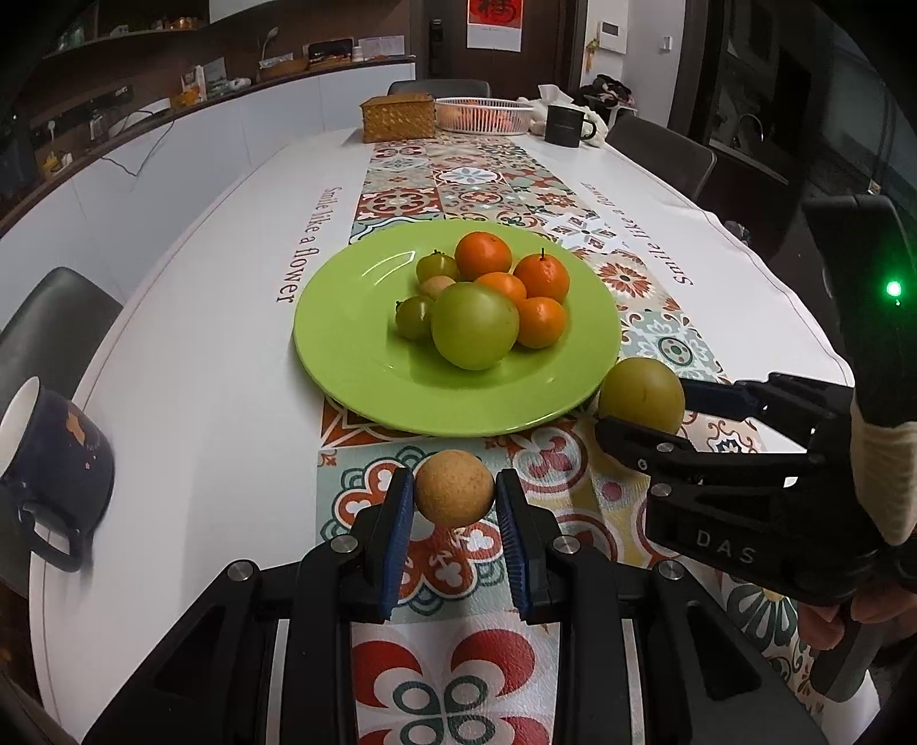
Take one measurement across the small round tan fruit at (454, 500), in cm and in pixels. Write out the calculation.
Physical size ~ 2.7 cm
Edge pixels: (452, 450), (456, 528)
Size in the image = sqrt((456 - 452)**2 + (528 - 450)**2) = 78 px
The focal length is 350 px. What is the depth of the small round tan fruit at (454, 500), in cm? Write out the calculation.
Distance from the camera = focal length * physical size / size in the image = 350 * 2.7 / 78 = 12.1 cm
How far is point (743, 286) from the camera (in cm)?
30.8
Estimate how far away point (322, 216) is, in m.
0.36
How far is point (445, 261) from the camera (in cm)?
23.7
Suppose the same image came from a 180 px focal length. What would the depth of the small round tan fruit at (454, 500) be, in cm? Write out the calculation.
Distance from the camera = focal length * physical size / size in the image = 180 * 2.7 / 78 = 6.2 cm
